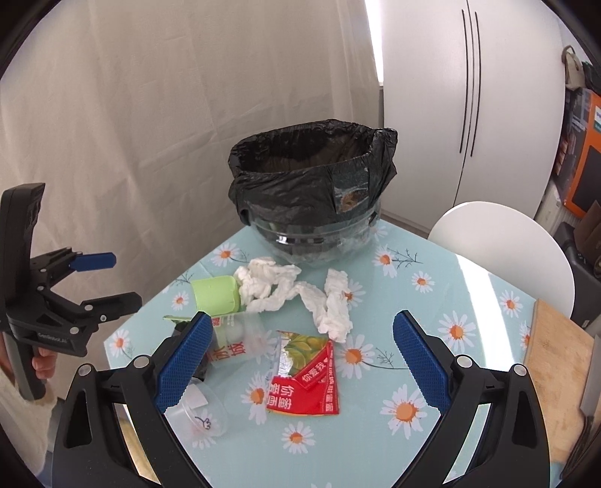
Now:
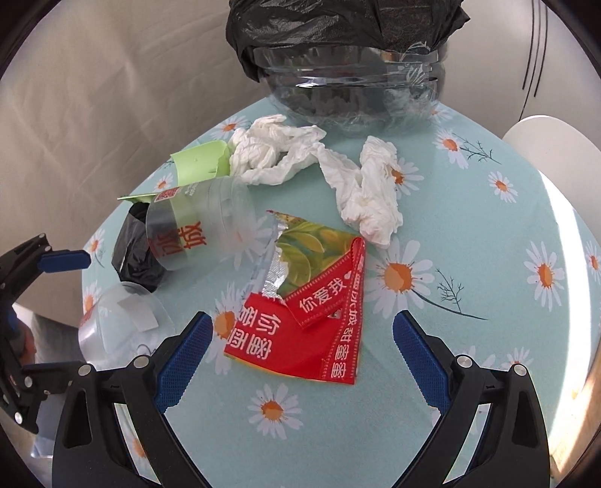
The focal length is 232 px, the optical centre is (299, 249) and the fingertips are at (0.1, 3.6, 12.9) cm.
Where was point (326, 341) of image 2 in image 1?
[320, 394]
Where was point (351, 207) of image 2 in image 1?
[323, 326]
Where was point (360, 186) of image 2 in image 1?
[326, 312]
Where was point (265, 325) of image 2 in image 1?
[285, 391]
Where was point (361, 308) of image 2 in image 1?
[335, 375]
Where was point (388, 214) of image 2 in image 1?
[343, 326]
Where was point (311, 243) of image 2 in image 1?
[303, 346]
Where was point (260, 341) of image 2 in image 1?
[284, 400]
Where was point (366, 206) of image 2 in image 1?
[331, 324]
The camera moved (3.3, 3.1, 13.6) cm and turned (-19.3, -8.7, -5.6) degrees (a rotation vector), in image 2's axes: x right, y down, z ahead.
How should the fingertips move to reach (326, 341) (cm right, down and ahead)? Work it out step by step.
Match in image 1: (320, 394)
Lens distortion: too large to triangulate
Depth by eye ≈ 12.9 cm
Right of the camera ≈ 1.6 cm
Down from the camera ≈ 5.4 cm
Offset = (right, down, depth) − fingertips = (1.6, 5.4, 12.9) − (0.1, 3.6, 12.9) = (1.5, 1.8, 0.0) cm
Between the fingers? maybe
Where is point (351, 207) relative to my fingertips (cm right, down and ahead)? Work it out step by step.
Match in image 1: (323, 326)
Lens distortion: too large to triangulate
Depth by eye ≈ 14.5 cm
Right of the camera = (x − centre x) × depth ÷ focal length = (351 − 299) × 14.5 ÷ 232 = 3.2 cm
Down from the camera = (y − centre y) × depth ÷ focal length = (207 − 249) × 14.5 ÷ 232 = -2.6 cm
Offset = (right, down, depth) − fingertips = (3.2, -2.6, 14.5) − (0.1, 3.6, 12.9) = (3.1, -6.2, 1.6) cm
Between the fingers? no
